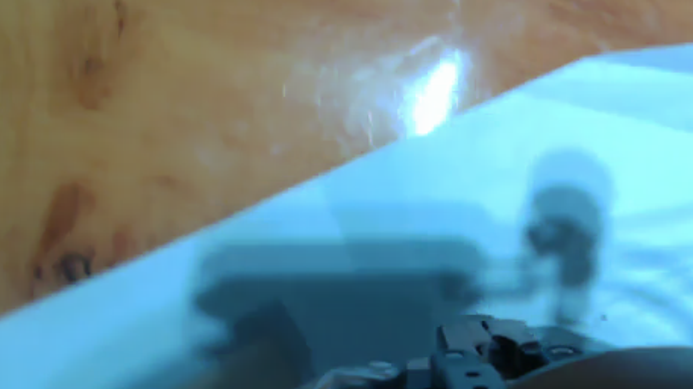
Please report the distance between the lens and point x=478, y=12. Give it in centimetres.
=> 24.4 centimeters
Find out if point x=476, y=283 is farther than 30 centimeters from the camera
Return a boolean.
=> false
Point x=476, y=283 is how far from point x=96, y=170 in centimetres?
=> 13.9 centimeters
